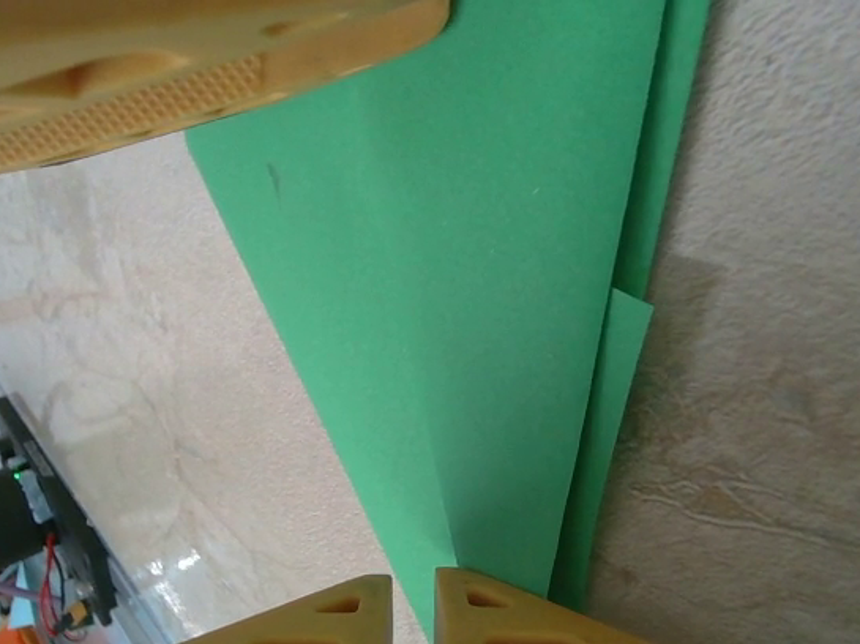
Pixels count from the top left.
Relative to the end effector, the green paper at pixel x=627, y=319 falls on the right.
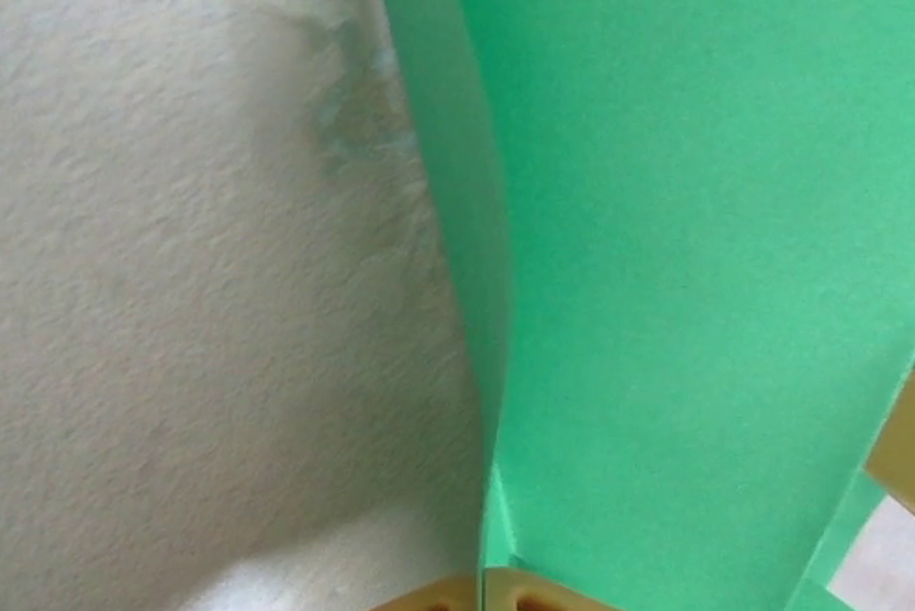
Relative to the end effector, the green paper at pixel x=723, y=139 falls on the right.
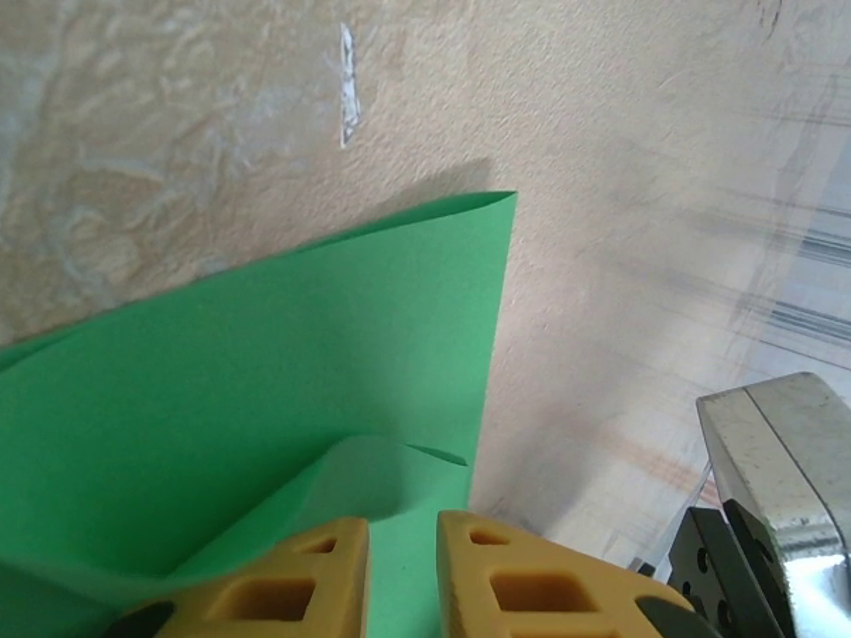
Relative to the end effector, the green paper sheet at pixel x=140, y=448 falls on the left.
